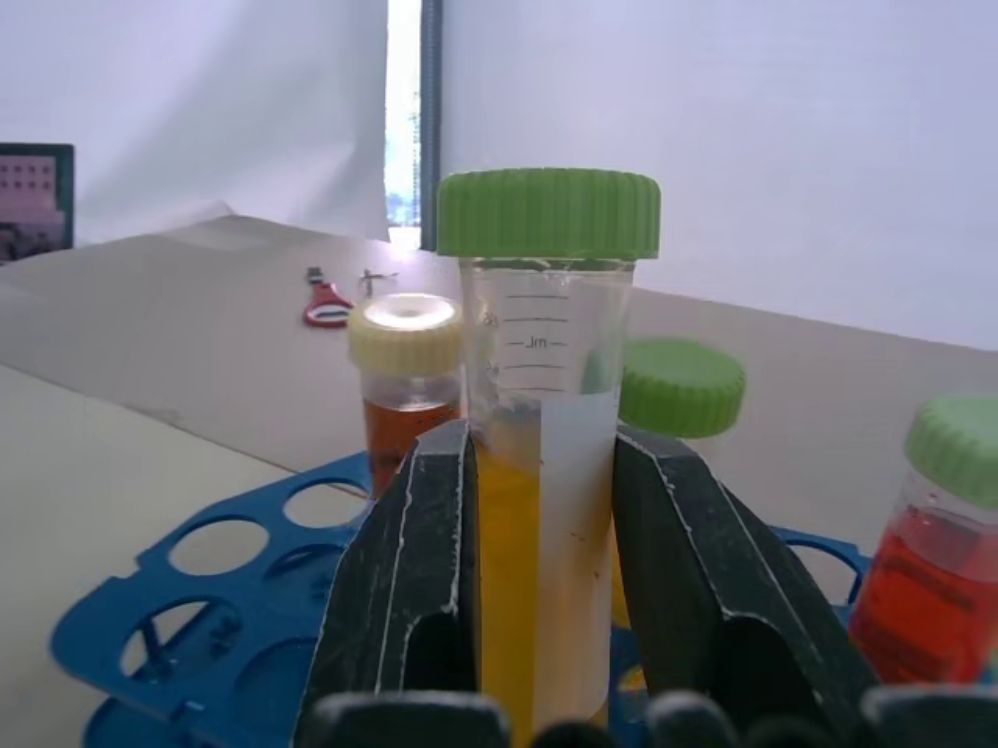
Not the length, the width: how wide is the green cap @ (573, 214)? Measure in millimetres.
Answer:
11 mm
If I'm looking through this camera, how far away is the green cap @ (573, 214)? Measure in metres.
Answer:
0.078 m
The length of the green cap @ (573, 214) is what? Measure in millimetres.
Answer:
31 mm
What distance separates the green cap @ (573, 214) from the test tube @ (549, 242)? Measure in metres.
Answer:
0.005 m
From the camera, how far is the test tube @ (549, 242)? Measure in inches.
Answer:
3.1 in
